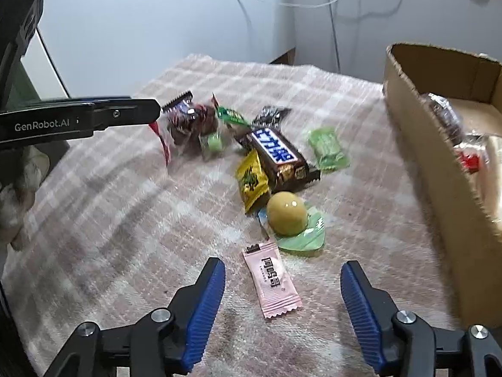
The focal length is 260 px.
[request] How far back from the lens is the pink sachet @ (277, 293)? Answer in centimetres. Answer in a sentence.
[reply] The pink sachet @ (277, 293) appears at a camera distance of 14.1 cm.
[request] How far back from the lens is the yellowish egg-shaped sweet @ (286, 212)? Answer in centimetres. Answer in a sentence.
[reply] The yellowish egg-shaped sweet @ (286, 212) appears at a camera distance of 16.4 cm.
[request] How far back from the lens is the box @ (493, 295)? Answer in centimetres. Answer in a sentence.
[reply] The box @ (493, 295) appears at a camera distance of 8.5 cm.
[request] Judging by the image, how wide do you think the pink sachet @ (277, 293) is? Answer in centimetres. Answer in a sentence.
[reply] A gripper closing on the pink sachet @ (277, 293) needs an opening of about 2.0 cm.
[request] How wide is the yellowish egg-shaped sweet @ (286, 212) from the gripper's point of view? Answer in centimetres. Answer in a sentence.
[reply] Edge to edge, the yellowish egg-shaped sweet @ (286, 212) spans 2.6 cm.
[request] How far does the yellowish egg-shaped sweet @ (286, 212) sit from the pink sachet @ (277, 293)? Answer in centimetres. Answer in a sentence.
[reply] Measured point to point, the pink sachet @ (277, 293) and the yellowish egg-shaped sweet @ (286, 212) are 5.0 cm apart.
